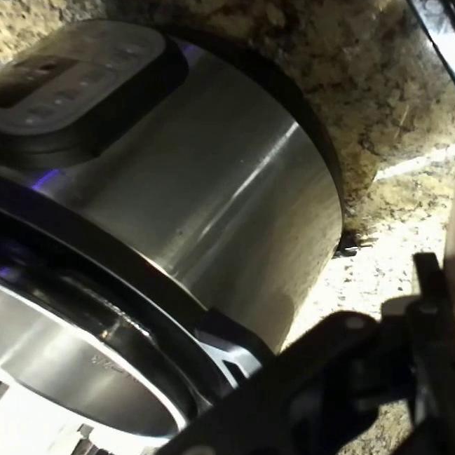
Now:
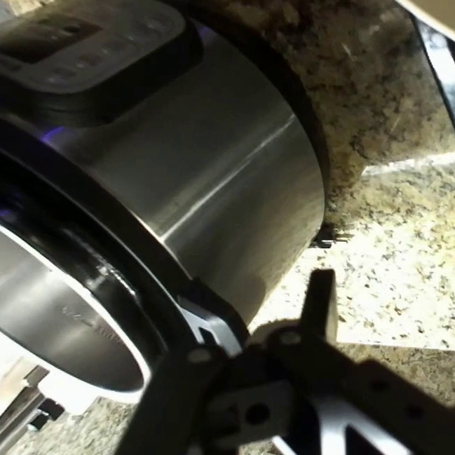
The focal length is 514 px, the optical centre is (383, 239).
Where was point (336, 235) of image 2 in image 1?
[360, 241]
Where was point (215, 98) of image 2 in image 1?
[208, 115]
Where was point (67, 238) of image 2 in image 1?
[70, 287]
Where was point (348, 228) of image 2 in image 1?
[370, 232]
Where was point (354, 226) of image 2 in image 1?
[377, 229]
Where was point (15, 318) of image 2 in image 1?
[41, 374]
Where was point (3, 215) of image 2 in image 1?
[4, 274]
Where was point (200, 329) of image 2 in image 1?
[225, 362]
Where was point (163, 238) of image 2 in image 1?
[172, 273]
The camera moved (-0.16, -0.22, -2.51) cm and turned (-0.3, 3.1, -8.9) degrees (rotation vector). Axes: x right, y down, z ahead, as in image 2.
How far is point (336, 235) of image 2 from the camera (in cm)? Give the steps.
In image 1: (360, 241)
Lens distortion: small
Without the rotation = (360, 241) rotated by (0.3, -3.1, 8.9) degrees = (332, 233)
Parallax in x = 332 - 336 = -4 px, too small to triangulate
Estimated depth: about 48.6 cm
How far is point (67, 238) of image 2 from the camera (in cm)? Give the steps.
In image 1: (70, 287)
Lens distortion: small
Without the rotation = (70, 287) rotated by (0.3, -3.1, 8.9) degrees = (27, 233)
Parallax in x = 27 - 67 = -40 px
Pixels from centre = 27 - 383 = -356 px
Depth = (focal length * move right - pixels from centre * move ahead) / parallax = (514 * (-0.16) - (-356) * (-2.51)) / (-40) = (-82.24 - 893.56) / (-40) = -975.8 / (-40) = 24.4 cm
